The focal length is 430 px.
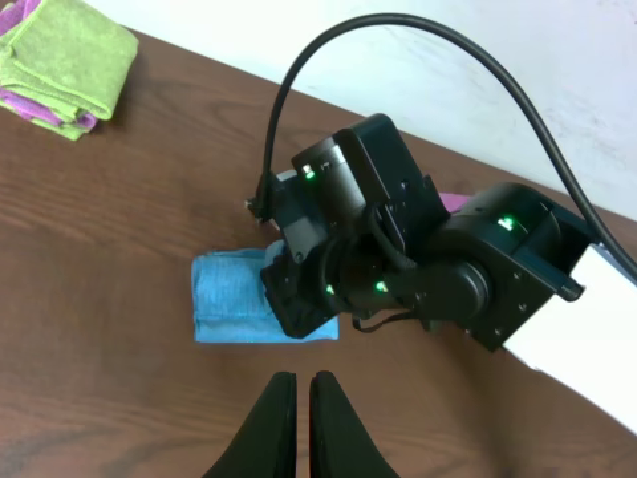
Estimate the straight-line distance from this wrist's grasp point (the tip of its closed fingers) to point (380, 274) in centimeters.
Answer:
17.9

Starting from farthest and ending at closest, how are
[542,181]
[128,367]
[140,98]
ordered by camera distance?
[542,181] → [140,98] → [128,367]

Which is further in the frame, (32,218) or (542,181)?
(542,181)

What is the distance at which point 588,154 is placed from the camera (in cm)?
82.6

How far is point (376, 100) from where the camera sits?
0.750 meters

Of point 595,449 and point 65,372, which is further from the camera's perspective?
point 595,449

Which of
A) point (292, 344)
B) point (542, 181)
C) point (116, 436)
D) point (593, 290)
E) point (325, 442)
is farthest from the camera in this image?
point (542, 181)

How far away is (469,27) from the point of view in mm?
632

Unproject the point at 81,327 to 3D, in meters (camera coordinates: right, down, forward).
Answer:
(-0.235, 0.088, 0.415)

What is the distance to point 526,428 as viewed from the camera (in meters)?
0.604

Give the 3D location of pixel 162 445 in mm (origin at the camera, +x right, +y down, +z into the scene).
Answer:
(-149, 197, 402)

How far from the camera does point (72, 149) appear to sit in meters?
0.493

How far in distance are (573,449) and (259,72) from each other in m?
0.738

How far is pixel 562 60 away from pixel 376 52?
283 millimetres

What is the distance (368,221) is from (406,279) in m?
0.043

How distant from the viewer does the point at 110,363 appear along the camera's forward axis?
1.356 feet

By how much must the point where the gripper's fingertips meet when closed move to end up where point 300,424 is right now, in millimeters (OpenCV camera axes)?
(-15, 168, 372)

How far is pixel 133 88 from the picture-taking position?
570 millimetres

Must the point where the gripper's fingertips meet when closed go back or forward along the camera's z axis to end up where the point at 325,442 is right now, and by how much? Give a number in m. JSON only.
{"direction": "back", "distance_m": 0.032}

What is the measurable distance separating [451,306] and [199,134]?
46.2 cm

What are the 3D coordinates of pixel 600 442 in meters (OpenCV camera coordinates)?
(0.418, 0.303, 0.652)

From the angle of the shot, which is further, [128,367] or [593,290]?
[128,367]

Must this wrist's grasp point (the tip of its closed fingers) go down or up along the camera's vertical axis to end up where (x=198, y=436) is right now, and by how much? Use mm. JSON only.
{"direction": "down", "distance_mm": 161}

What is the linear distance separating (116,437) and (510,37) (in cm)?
71.8

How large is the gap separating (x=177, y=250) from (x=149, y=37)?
1.143 ft

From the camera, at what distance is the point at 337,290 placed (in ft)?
1.023

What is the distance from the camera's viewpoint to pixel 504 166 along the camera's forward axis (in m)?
0.886
